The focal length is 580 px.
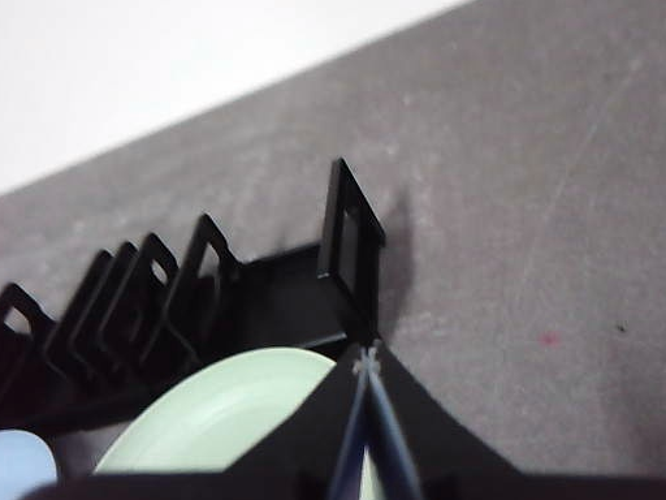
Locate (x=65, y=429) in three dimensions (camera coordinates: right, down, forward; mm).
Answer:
(-198, 133, 451)

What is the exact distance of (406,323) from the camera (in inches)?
14.85

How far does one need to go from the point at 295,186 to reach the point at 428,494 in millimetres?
510

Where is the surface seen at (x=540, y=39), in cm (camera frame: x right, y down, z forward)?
(20.0, -20.3, 55.6)

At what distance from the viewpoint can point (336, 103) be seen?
2.170 ft

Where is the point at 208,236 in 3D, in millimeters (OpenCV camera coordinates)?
(-92, -10, 441)

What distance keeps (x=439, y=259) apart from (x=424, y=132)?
0.565 feet

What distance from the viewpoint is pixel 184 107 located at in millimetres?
853

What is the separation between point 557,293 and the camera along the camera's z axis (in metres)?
0.338

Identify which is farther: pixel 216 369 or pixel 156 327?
pixel 156 327

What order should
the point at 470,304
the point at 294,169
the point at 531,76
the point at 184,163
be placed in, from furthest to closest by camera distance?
the point at 184,163 > the point at 294,169 > the point at 531,76 > the point at 470,304

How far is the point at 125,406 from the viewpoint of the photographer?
0.424 m

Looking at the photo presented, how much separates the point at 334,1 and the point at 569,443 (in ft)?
2.040

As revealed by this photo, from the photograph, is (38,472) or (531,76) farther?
(531,76)

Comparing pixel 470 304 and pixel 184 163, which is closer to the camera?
pixel 470 304

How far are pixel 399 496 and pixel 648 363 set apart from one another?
0.804 ft

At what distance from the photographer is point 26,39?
0.801m

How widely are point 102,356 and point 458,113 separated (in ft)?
1.163

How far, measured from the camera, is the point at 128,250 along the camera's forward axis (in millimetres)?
459

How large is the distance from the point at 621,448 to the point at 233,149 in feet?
1.787

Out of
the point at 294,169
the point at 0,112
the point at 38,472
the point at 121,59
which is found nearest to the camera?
the point at 38,472

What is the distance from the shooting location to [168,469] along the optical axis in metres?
0.368

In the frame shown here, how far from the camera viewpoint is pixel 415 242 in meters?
0.429
